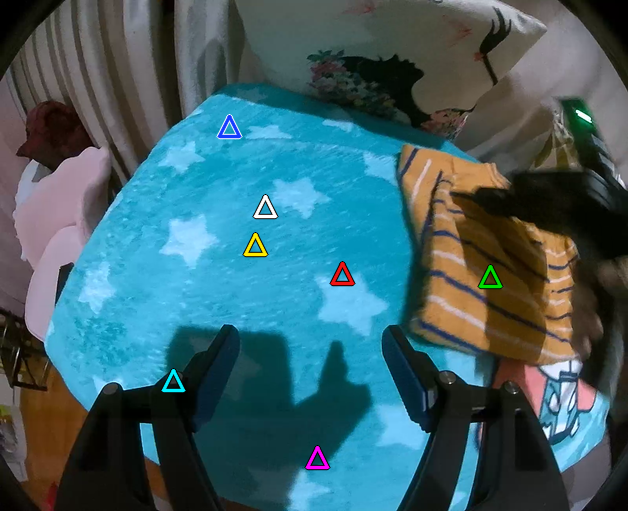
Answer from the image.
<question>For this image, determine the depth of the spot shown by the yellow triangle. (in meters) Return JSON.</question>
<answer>{"result_m": 0.202}</answer>
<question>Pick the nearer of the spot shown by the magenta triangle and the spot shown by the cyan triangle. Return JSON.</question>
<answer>{"result": "spot shown by the cyan triangle"}</answer>
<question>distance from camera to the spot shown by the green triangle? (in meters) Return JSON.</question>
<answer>{"result_m": 0.174}</answer>
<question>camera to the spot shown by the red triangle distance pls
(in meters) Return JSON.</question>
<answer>{"result_m": 0.200}</answer>
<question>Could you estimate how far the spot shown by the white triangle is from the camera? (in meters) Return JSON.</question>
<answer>{"result_m": 0.218}</answer>
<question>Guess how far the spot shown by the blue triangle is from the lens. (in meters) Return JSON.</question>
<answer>{"result_m": 0.262}</answer>
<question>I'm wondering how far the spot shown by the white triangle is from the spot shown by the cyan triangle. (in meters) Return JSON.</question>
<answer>{"result_m": 0.178}</answer>
